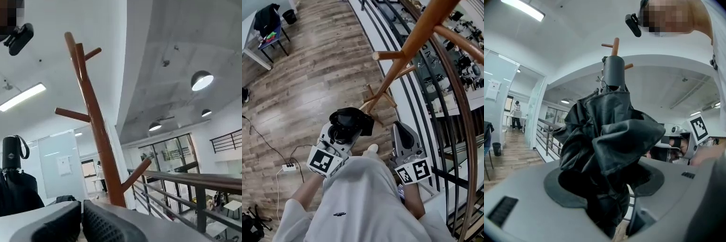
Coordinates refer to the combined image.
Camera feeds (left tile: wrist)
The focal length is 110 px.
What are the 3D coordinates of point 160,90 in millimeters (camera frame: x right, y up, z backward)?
(1505, 1159, -4444)

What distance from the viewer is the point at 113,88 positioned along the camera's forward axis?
91.22 inches

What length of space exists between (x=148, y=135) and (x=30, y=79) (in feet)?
18.086

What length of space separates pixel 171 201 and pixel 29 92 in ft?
25.631

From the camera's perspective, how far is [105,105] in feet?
10.721

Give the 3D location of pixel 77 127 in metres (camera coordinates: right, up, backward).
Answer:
(-1.239, -0.159, -3.108)

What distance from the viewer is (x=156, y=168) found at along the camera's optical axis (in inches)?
233.02

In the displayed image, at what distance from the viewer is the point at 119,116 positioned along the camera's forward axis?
2617 millimetres

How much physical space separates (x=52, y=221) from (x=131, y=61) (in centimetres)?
146.9

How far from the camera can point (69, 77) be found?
289.2cm

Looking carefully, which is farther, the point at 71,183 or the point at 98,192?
the point at 98,192

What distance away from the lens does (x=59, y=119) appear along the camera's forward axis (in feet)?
10.355

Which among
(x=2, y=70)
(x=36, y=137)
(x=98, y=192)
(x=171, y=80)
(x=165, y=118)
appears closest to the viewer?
(x=2, y=70)

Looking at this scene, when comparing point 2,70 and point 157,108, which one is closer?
point 2,70

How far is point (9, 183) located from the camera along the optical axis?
9.5cm

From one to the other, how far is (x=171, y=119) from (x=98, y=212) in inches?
233.97

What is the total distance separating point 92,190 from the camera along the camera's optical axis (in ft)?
15.054
